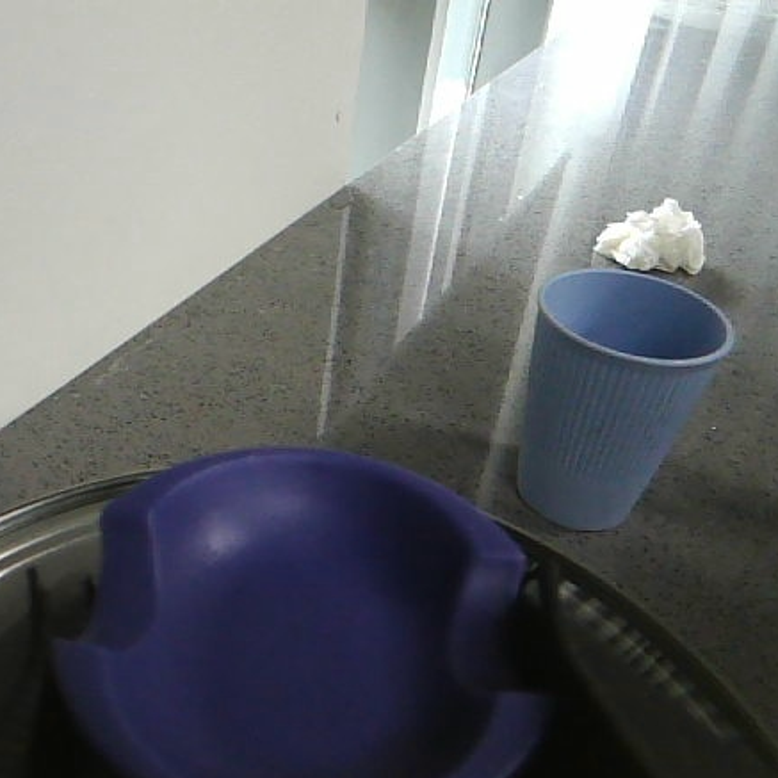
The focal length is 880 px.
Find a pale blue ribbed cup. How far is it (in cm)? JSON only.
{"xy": [606, 381], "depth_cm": 35.7}
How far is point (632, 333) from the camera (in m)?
0.40
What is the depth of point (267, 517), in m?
0.13
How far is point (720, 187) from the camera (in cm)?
81.7
